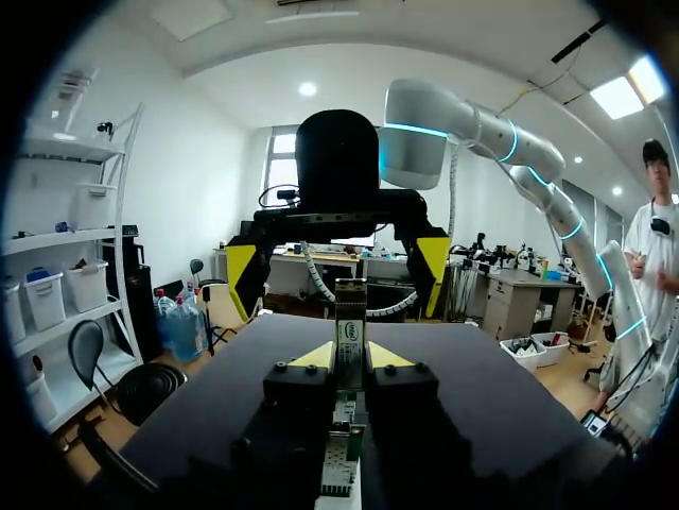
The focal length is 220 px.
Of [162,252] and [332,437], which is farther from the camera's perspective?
[162,252]

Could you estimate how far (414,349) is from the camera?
493mm

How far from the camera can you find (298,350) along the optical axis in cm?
46.2

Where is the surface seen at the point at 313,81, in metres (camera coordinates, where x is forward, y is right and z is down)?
(1.763, -0.381, -1.866)

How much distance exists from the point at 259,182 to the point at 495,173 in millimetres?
3513

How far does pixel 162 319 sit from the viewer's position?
1218 millimetres

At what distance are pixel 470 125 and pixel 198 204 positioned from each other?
106.13 inches

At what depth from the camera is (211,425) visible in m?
0.20

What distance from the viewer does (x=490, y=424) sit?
0.732 ft

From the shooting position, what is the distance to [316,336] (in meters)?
0.54

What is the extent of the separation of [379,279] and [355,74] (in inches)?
93.85

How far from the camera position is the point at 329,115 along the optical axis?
5.63 inches

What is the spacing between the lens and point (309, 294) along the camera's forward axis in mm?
3028

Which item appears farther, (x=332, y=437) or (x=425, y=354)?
(x=425, y=354)

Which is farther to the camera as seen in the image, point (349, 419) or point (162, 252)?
point (162, 252)

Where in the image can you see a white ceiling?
[266, 44]

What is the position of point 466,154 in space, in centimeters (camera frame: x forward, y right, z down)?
(265.4, 168.2, -152.0)

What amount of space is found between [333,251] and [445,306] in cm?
160.8
